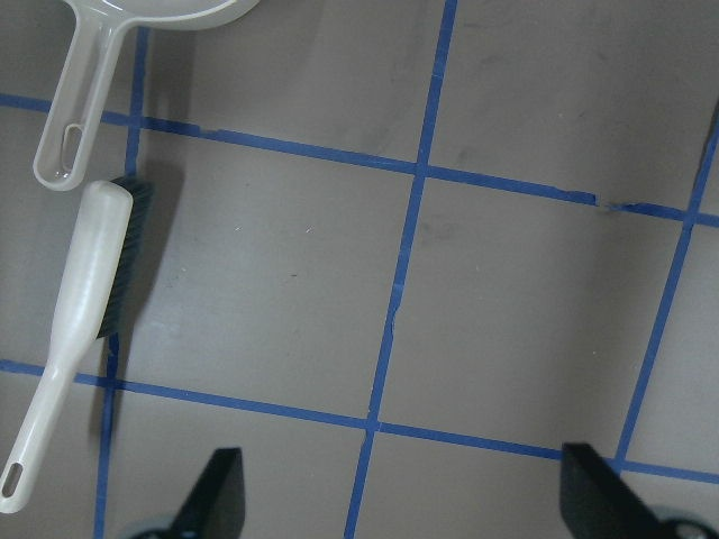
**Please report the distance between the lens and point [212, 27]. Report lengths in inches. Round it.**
17

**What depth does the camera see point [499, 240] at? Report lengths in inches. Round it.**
18

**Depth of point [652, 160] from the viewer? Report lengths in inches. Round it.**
18

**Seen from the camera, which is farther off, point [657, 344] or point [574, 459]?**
point [657, 344]

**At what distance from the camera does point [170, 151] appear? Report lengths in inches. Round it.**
18

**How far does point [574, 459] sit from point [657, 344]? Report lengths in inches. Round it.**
16

